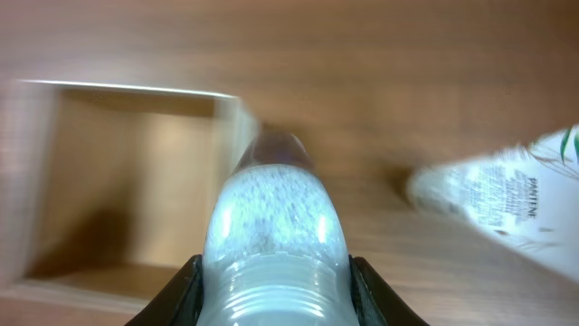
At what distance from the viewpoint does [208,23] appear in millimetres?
337

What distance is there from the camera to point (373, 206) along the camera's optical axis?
1.046 ft

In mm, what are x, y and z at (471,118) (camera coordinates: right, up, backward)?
(199, 47, -314)

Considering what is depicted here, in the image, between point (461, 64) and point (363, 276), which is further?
point (461, 64)

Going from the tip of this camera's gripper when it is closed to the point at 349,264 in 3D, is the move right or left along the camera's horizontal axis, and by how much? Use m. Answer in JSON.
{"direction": "right", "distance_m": 0.019}

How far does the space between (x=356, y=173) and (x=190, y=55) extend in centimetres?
23.2

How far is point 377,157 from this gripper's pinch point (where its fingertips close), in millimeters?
249

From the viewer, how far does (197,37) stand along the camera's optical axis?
13.28 inches

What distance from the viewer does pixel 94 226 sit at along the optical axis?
0.321m

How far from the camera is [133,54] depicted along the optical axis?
0.343 metres

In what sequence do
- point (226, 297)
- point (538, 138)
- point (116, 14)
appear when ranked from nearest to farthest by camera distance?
point (226, 297)
point (538, 138)
point (116, 14)

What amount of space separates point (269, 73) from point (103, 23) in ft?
0.689

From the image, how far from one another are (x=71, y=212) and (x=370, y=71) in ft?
1.153

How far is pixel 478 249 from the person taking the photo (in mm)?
310

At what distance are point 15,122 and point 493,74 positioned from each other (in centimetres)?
55.4

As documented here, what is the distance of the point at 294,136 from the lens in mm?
325

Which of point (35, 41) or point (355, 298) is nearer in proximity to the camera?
point (355, 298)

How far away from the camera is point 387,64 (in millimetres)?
321

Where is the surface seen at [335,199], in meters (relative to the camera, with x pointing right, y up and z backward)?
(0.053, -0.041, -0.322)

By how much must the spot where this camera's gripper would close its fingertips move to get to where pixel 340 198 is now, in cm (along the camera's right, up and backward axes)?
(5.9, -0.5, -22.7)

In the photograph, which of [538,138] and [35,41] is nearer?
[538,138]

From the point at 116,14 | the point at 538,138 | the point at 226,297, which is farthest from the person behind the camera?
the point at 116,14

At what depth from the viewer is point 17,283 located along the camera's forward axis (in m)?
0.259

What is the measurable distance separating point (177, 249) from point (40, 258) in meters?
0.123

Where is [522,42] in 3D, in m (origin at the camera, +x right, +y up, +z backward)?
(0.253, 0.128, -0.312)

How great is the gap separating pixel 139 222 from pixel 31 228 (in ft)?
0.317

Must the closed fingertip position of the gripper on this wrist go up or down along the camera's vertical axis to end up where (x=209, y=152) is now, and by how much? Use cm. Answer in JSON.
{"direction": "up", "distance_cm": 4.5}
